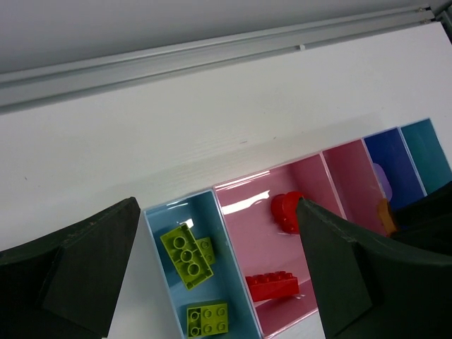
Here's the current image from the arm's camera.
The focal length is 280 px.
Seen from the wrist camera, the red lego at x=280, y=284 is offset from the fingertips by 6.9 centimeters right.
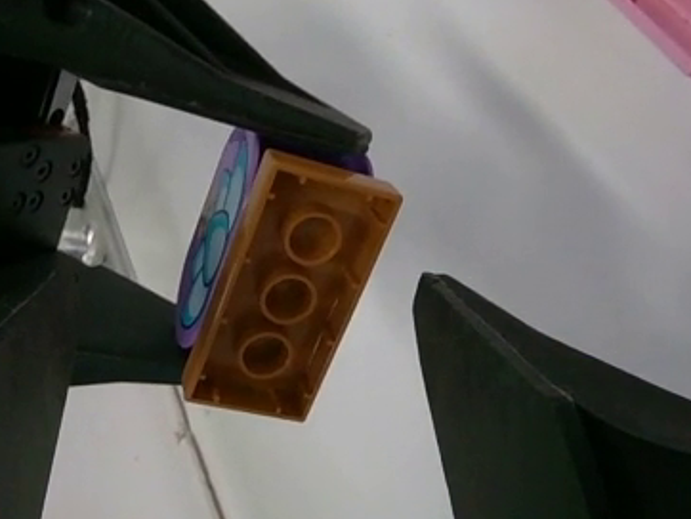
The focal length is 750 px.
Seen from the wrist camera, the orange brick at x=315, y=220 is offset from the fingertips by 1.6 centimeters right.
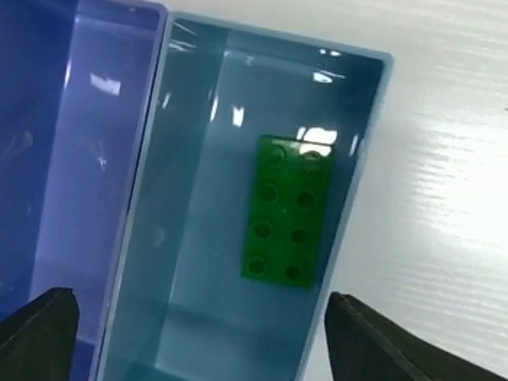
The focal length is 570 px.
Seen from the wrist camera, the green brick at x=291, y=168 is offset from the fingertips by 3.9 centimeters right.
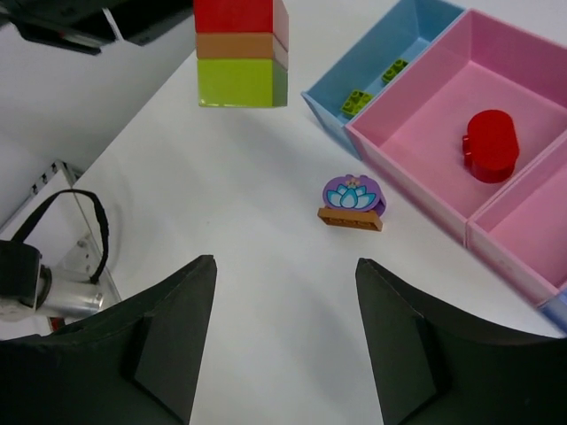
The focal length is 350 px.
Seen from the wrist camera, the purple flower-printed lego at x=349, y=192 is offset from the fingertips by 6.7 centimeters right.
